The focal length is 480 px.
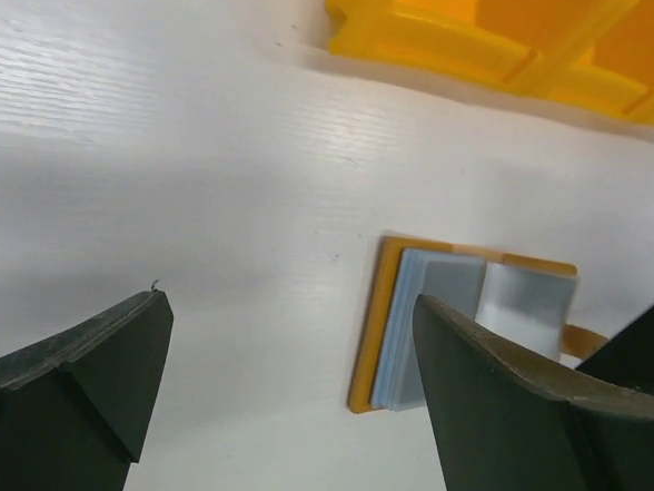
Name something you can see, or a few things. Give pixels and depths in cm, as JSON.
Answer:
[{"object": "grey-blue card", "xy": [448, 282], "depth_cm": 28.6}, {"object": "orange tray", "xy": [449, 52], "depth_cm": 22.5}, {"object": "open card holder", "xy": [368, 333], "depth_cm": 26.8}]

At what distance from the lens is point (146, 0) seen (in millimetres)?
182

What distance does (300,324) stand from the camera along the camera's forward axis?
0.25m

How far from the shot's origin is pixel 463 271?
293 millimetres

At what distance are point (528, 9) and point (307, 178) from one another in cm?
14.9

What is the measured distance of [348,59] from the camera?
23.7 cm

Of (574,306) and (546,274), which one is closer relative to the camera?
(546,274)

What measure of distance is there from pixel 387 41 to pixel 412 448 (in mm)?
246

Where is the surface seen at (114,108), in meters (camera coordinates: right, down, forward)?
(-0.083, -0.053, 0.183)

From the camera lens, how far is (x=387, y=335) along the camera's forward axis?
0.27 m

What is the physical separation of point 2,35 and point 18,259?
7.9 centimetres

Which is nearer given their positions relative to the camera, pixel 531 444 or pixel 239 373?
pixel 531 444

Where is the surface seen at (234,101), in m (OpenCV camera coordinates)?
(-0.041, -0.062, 0.208)

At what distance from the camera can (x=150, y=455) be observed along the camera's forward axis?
0.708 feet

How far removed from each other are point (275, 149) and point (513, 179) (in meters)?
0.18

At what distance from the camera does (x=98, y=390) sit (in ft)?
0.32

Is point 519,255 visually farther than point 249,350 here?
Yes

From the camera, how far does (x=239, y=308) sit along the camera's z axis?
228 mm
